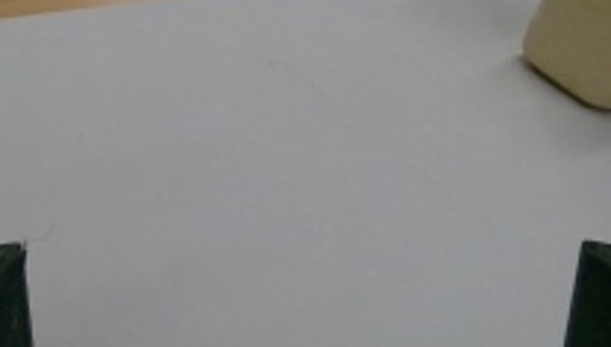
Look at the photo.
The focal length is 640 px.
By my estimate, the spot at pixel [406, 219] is 30 centimeters from the camera.
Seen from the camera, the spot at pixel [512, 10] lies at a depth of 51 centimeters.
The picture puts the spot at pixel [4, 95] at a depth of 32 centimeters.
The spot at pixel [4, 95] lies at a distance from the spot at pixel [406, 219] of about 21 centimeters.
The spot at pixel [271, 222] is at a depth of 28 centimeters.
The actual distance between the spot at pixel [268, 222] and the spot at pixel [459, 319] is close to 9 centimeters.
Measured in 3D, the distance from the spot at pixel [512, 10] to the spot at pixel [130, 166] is 34 centimeters.
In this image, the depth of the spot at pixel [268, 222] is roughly 28 centimeters.
